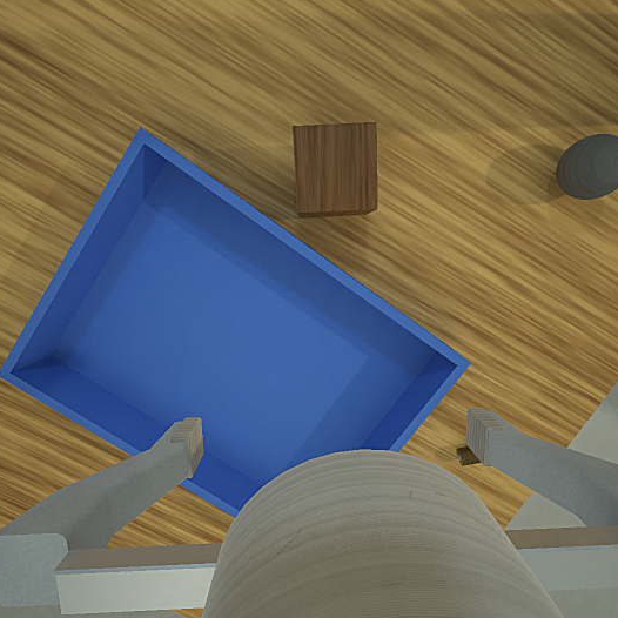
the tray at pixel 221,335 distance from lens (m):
0.292
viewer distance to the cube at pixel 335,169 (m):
0.222
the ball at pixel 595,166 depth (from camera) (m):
0.231
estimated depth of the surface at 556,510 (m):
1.203
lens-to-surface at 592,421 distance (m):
1.142
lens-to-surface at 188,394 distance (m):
0.302
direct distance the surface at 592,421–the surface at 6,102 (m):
1.519
